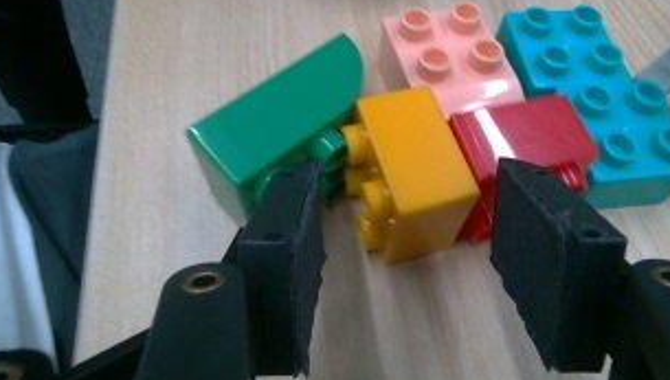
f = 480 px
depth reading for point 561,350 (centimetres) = 7.3
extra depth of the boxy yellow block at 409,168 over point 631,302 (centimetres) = 2.5
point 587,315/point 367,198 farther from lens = point 367,198
